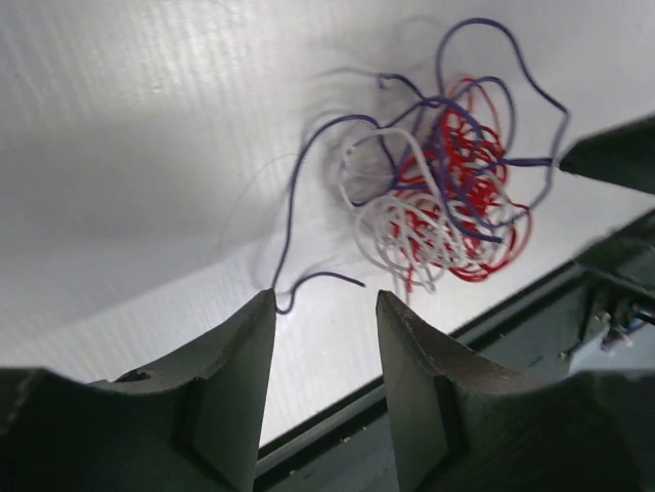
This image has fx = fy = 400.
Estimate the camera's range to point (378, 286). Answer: approx. 0.221 metres
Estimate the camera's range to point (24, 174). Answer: approx. 0.118 metres
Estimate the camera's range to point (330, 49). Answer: approx. 0.151 metres
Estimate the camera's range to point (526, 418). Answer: approx. 0.044 metres
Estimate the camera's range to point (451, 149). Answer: approx. 0.178 metres
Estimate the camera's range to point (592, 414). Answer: approx. 0.033 metres
